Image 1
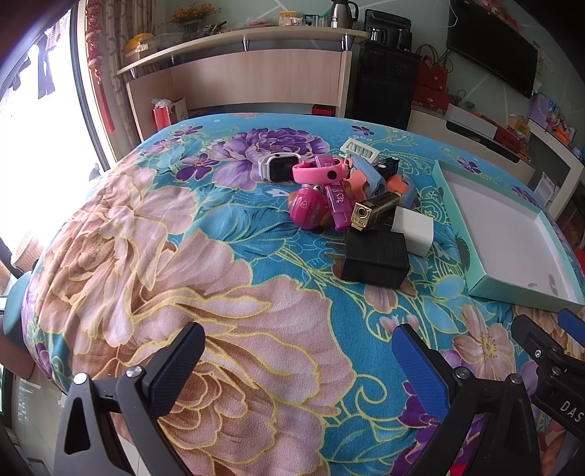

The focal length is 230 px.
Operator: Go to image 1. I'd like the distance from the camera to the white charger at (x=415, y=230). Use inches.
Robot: 7.3 inches
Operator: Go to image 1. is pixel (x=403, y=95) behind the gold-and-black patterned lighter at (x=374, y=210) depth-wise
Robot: Yes
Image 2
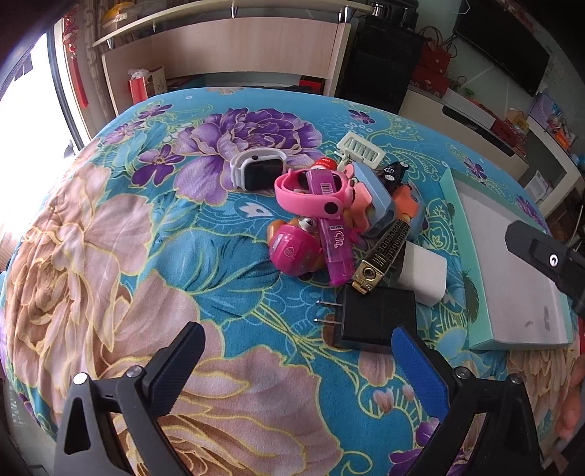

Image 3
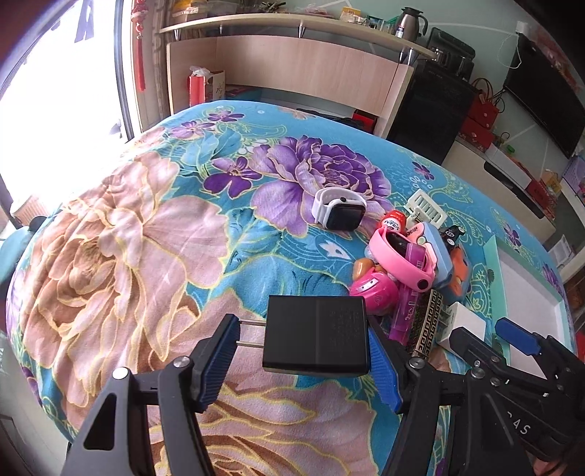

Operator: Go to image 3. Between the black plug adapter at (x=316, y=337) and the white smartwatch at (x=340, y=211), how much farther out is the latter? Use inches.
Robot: 3.9 inches
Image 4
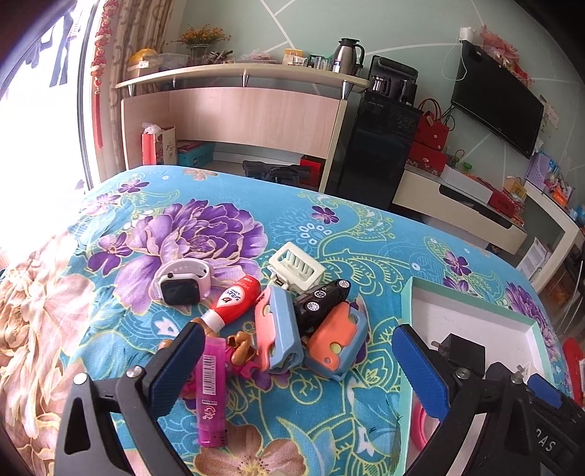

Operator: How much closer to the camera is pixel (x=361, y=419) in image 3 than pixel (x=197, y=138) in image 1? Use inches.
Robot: 9.4 inches
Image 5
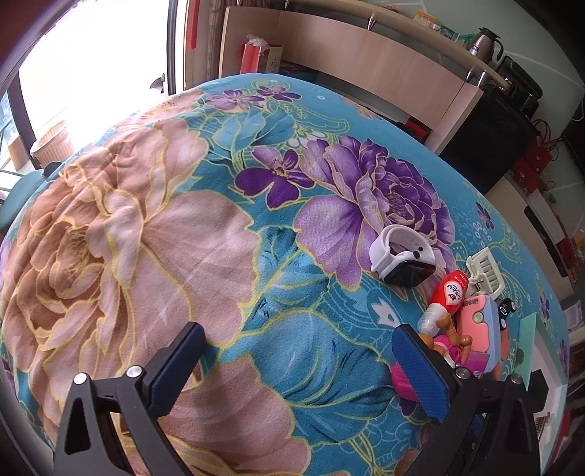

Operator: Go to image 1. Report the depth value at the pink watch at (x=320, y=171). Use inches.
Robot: 7.4 inches
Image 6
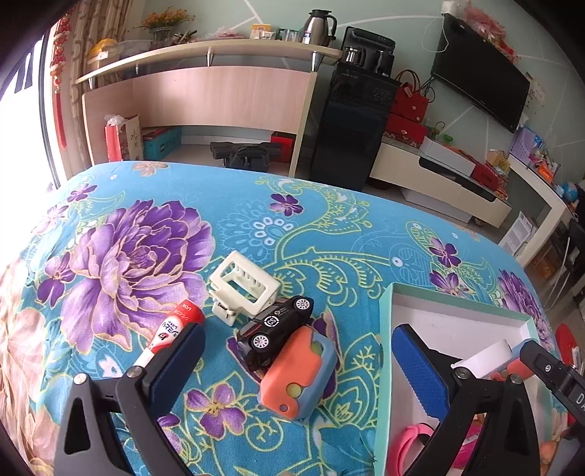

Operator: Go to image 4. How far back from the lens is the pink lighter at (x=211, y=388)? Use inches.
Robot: 4.6 inches
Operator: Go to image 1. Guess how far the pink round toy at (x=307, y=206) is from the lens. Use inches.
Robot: 7.3 inches
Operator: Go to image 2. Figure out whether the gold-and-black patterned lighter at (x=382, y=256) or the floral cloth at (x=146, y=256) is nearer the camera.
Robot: The gold-and-black patterned lighter
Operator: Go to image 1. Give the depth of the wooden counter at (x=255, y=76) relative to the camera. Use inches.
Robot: 42.9 inches
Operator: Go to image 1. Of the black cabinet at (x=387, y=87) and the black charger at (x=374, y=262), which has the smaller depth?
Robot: The black charger
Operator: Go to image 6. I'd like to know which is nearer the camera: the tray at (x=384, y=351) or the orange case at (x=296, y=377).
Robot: The orange case
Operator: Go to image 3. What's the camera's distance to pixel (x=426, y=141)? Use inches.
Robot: 39.1 inches
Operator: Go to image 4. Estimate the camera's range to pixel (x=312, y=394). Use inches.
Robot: 6.0 inches
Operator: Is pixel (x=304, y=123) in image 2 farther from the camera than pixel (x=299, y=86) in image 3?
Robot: No
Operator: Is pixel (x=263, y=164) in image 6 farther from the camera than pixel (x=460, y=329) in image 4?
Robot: Yes
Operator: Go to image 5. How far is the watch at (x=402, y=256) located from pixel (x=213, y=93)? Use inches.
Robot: 12.3 inches
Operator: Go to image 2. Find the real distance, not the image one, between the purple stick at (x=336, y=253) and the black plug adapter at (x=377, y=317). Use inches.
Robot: 1.9 inches
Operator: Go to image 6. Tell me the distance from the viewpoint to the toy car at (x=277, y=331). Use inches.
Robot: 5.9 inches
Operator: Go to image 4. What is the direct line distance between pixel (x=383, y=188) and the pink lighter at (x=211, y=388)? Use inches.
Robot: 51.0 inches
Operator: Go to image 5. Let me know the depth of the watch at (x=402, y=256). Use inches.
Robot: 5.5 inches
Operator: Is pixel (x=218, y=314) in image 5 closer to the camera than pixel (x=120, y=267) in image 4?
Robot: Yes
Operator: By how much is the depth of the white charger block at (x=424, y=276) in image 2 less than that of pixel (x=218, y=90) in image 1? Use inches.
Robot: 40.2 inches
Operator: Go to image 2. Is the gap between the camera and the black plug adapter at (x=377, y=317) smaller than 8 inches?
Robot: Yes
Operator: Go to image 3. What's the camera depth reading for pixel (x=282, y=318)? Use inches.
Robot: 4.2 inches
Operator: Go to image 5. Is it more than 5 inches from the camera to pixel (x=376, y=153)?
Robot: Yes
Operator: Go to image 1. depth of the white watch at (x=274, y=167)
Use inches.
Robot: 9.8 inches
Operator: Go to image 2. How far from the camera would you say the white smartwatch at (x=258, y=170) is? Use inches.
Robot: 7.4 inches
